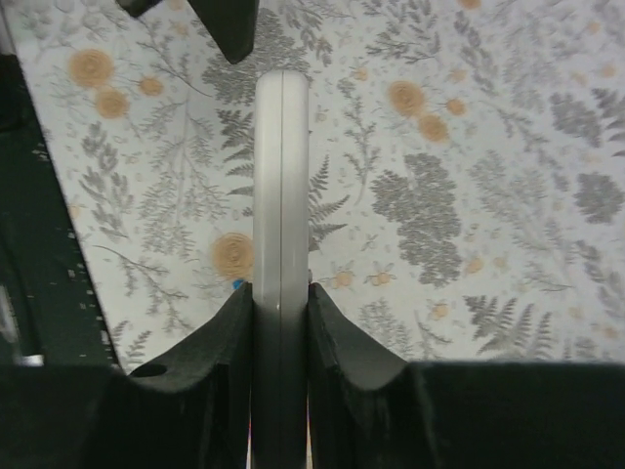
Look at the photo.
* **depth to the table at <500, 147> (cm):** 45.0
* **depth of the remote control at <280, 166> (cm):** 12.5
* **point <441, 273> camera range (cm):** 40.0
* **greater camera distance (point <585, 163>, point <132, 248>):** point <585, 163>
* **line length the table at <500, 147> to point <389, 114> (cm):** 12.3
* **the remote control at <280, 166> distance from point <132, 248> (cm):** 25.9
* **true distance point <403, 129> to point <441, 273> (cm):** 14.6
